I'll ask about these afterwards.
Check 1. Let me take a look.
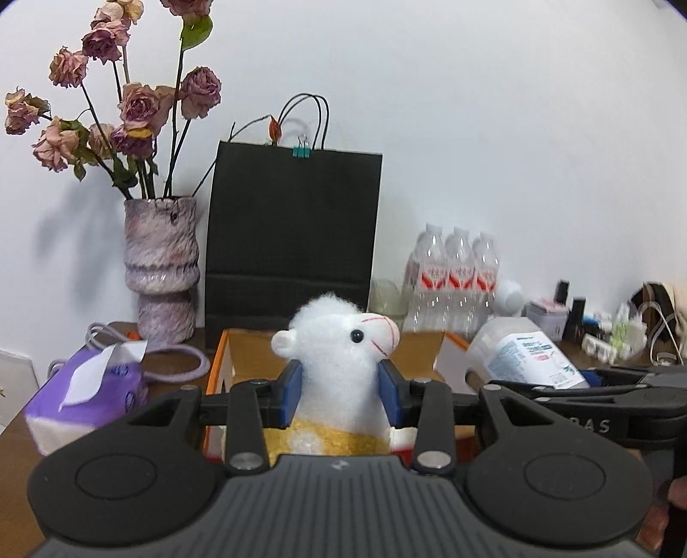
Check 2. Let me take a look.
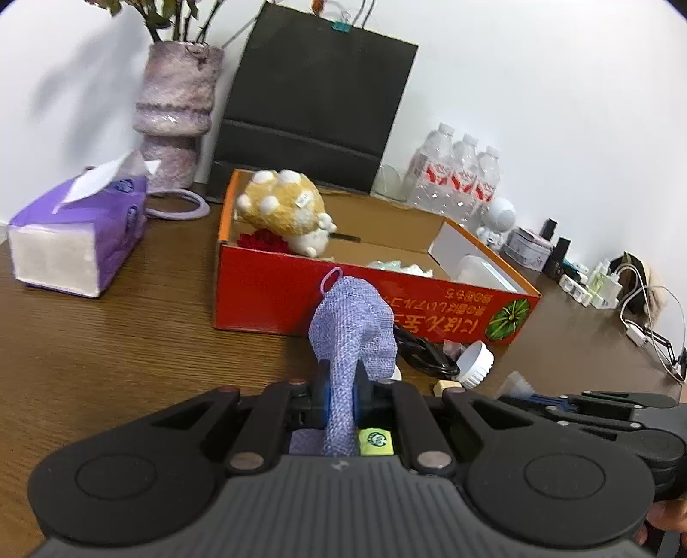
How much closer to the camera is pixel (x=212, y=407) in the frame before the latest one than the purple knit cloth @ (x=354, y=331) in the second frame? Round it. 5 cm
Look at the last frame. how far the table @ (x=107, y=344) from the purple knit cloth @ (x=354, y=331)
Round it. Approx. 17 cm
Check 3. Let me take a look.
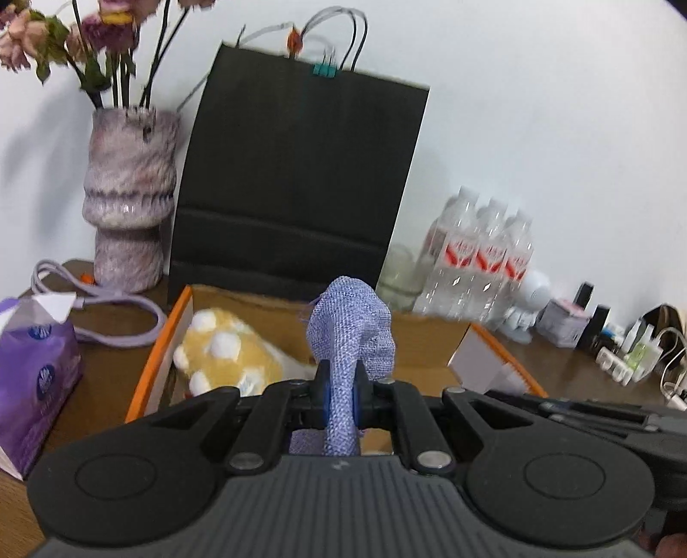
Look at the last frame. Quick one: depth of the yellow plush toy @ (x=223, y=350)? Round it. Approx. 17 cm
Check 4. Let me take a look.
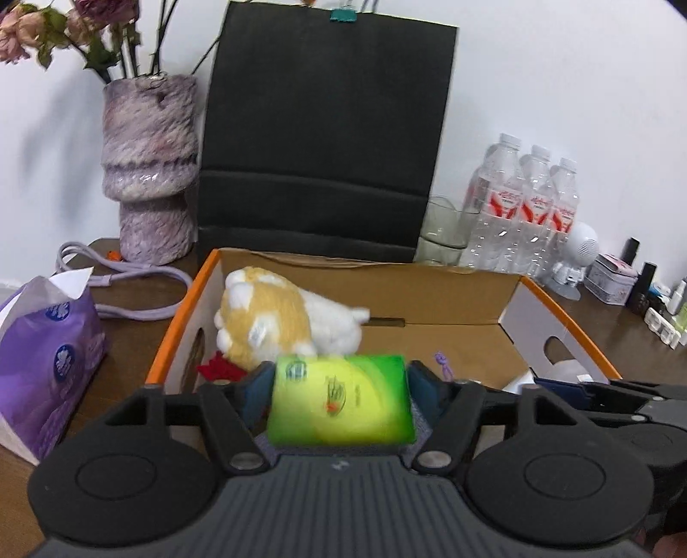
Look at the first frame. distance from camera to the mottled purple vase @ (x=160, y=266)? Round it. Approx. 42 cm
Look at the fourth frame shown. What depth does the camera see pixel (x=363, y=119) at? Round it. Approx. 29 cm
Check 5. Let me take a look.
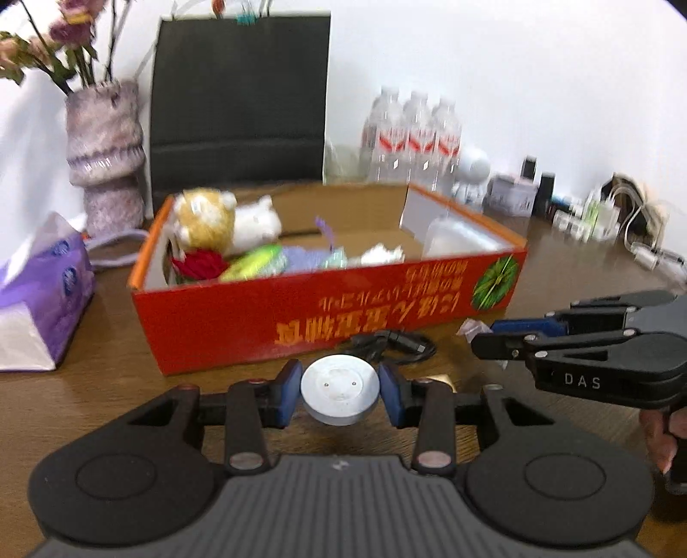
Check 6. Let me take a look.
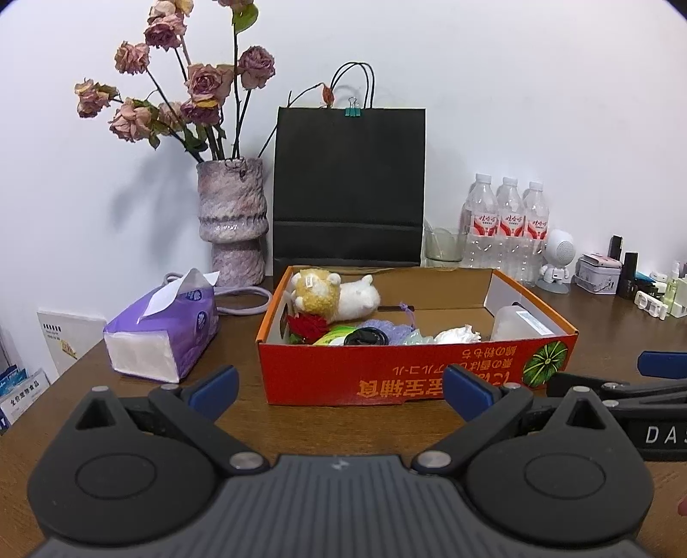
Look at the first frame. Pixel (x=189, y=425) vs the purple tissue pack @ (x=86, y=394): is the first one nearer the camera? Yes
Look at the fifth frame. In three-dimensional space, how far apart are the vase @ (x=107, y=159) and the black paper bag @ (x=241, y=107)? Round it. Approx. 20 cm
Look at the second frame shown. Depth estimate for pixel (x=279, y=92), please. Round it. Approx. 39 cm
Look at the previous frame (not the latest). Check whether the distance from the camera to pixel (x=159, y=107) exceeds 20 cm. Yes
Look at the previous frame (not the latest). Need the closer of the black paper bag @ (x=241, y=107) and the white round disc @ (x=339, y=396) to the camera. The white round disc
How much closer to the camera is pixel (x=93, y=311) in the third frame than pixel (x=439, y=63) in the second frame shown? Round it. 19 cm
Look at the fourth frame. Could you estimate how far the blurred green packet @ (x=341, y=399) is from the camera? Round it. Approx. 13 cm
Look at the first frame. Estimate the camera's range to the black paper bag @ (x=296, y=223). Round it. Approx. 46 cm
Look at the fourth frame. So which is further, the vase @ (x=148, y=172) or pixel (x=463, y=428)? The vase @ (x=148, y=172)
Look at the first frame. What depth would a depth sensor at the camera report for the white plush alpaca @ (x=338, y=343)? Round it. Approx. 14 cm
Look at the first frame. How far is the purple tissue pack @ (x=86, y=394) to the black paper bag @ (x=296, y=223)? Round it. Approx. 36 cm
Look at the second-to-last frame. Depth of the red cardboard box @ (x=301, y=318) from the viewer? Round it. Approx. 21 cm
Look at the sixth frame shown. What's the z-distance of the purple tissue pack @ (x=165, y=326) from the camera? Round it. Approx. 29 cm
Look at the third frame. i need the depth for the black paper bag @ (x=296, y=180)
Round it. Approx. 34 cm
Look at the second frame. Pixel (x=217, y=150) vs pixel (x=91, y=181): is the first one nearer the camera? No
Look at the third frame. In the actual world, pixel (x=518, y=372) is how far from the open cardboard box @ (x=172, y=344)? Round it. Approx. 32 cm
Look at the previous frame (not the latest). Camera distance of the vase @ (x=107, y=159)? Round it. Approx. 33 cm
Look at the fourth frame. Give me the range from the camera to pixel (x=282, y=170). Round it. Approx. 32 cm
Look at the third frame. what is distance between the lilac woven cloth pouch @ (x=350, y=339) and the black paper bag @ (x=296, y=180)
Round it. Approx. 25 cm
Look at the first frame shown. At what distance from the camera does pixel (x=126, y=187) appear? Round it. Approx. 38 cm
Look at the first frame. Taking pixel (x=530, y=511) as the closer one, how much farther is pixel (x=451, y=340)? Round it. Approx. 42 cm
